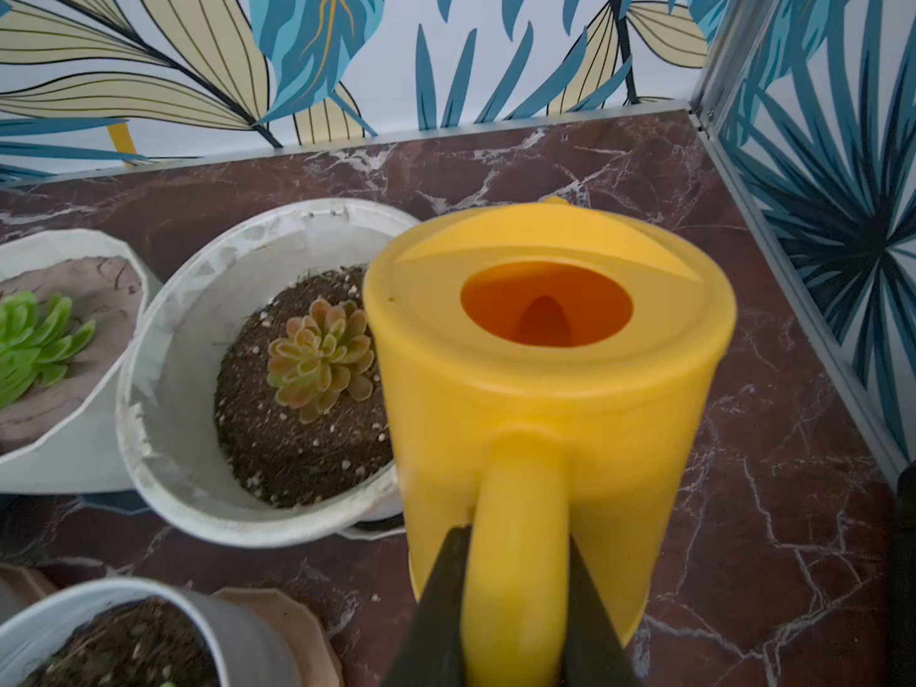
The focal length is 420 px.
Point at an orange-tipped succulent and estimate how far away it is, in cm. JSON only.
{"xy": [323, 357], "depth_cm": 22.5}
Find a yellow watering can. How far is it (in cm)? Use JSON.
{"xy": [481, 286], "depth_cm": 11.2}
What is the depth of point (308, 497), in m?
0.215
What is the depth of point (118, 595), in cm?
19.1
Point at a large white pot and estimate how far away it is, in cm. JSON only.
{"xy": [302, 239], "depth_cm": 25.0}
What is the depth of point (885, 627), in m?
0.271
